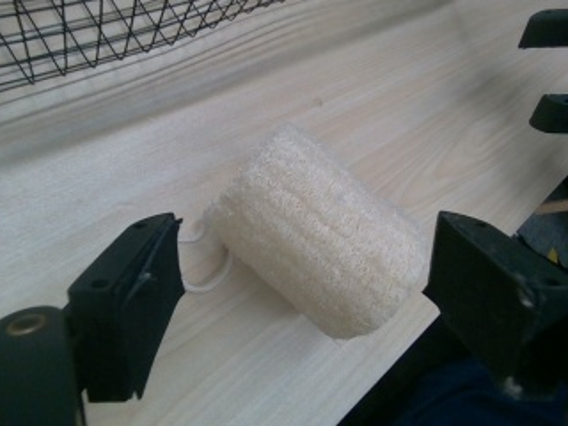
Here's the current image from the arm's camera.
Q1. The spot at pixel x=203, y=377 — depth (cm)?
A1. 17.2 cm

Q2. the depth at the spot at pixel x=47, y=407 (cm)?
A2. 4.9 cm

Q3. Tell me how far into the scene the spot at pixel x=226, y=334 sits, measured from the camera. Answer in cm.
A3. 18.0 cm

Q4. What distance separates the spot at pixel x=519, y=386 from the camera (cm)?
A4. 7.0 cm

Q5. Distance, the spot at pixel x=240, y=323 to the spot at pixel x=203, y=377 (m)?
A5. 0.029 m

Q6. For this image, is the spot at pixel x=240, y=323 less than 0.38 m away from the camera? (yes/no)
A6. yes

